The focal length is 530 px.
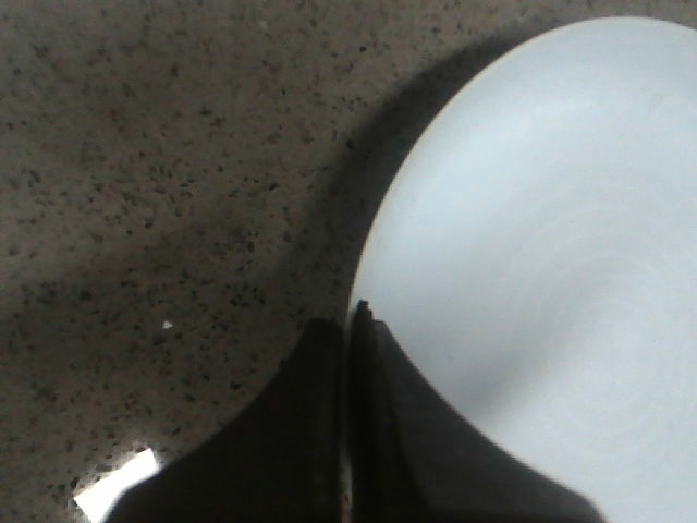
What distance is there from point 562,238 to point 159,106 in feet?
0.417

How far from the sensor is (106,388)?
0.459ft

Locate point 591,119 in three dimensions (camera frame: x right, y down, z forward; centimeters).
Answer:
(7.6, -3.7, 16.9)

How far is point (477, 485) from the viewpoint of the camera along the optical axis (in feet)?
0.205

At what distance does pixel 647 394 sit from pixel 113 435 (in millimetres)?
164

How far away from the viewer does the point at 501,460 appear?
0.069 meters

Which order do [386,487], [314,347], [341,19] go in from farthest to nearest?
[341,19] → [314,347] → [386,487]

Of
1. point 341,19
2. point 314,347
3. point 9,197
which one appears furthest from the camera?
point 341,19

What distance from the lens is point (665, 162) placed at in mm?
179

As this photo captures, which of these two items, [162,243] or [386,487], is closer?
[386,487]

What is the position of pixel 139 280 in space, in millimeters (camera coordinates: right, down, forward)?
(-56, 12, 143)

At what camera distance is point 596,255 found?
17.4 cm

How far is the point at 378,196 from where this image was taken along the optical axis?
15.9 cm

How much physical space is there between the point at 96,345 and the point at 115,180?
4.4cm

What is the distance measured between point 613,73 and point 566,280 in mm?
66

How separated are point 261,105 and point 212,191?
0.094ft

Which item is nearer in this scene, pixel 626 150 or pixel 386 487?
pixel 386 487

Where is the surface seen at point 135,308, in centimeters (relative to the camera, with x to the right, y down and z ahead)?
(-5.7, 1.9, 14.3)

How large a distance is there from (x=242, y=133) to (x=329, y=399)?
0.293ft

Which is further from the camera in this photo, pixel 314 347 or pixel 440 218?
pixel 440 218

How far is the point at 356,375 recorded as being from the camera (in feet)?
0.367

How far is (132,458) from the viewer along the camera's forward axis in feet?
0.460

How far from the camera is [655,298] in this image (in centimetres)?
17.9
